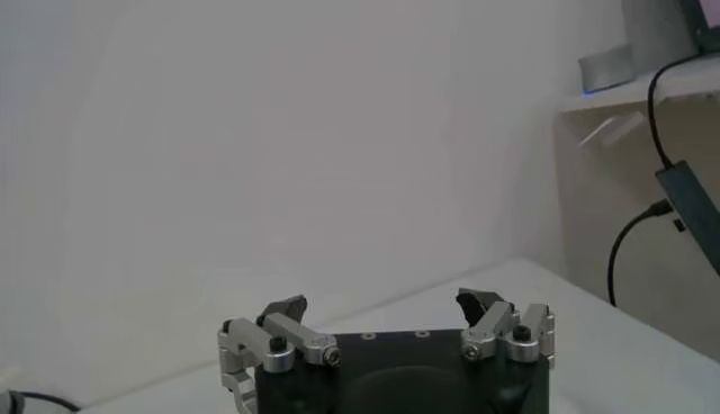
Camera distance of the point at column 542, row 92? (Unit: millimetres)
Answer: 504 millimetres
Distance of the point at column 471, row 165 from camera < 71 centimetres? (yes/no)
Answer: yes
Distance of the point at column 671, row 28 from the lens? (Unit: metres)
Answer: 0.451 metres
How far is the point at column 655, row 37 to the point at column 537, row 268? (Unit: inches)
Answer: 12.8 inches
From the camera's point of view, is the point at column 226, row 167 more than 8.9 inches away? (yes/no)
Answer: yes
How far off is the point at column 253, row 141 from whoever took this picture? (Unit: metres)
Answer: 0.495 metres
